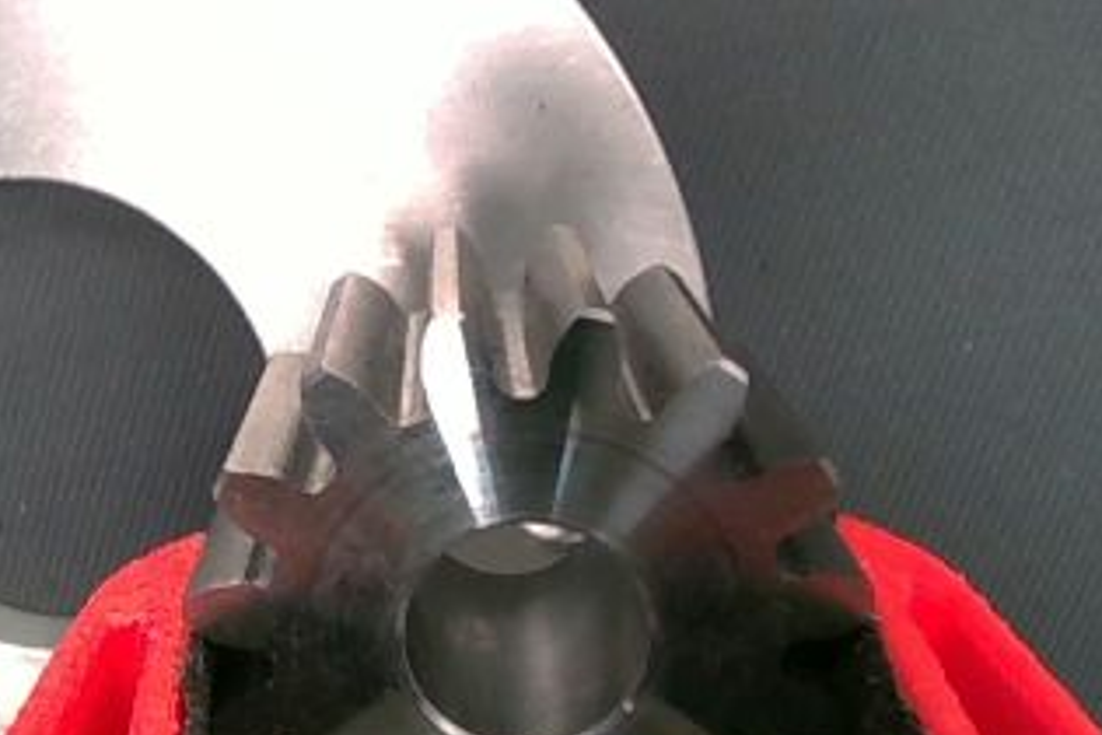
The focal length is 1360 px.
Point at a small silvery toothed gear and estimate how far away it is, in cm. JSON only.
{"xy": [530, 572], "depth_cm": 9.0}
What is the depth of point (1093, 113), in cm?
13.1
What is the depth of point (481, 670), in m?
0.09
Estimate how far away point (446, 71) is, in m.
0.13
